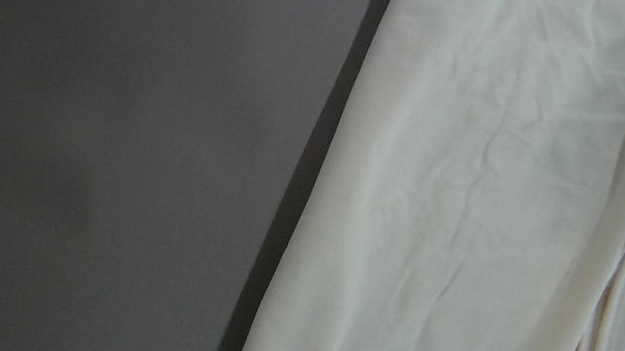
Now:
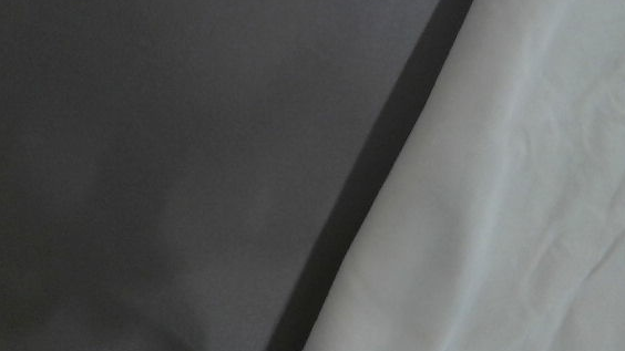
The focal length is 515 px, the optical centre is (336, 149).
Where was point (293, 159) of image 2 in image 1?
[221, 246]
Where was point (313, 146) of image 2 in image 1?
[234, 235]
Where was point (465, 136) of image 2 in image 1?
[336, 218]
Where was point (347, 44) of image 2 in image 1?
[252, 166]
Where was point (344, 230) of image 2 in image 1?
[260, 287]
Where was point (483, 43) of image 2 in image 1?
[344, 155]
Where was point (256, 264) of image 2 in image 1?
[202, 316]
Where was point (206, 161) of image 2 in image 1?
[164, 254]
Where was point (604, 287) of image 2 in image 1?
[451, 304]
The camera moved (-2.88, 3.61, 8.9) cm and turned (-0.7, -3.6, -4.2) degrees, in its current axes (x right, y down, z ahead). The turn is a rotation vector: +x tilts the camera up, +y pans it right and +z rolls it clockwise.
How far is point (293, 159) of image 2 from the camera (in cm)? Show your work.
Same point in image 1: (221, 246)
Lens distortion: small
With the camera's turn undone = (221, 246) rotated by (0.7, 3.6, 4.2) degrees = (248, 231)
Disparity in y = 231 - 159 = 72 px
Pixels from centre = 231 - 149 = 82 px
Depth = (focal length × move down - pixels from centre × move ahead) / disparity = (515 × 3.61 - 82 × 8.9) / 72 = (1859.15 - 729.8) / 72 = 1129.35 / 72 = 15.7 cm
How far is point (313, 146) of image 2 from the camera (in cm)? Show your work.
Same point in image 1: (234, 235)
Lens distortion: small
With the camera's turn undone = (234, 235) rotated by (0.7, 3.6, 4.2) degrees = (262, 221)
Disparity in y = 221 - 146 = 75 px
Pixels from centre = 221 - 149 = 72 px
Depth = (focal length × move down - pixels from centre × move ahead) / disparity = (515 × 3.61 - 72 × 8.9) / 75 = (1859.15 - 640.8) / 75 = 1218.35 / 75 = 16.2 cm
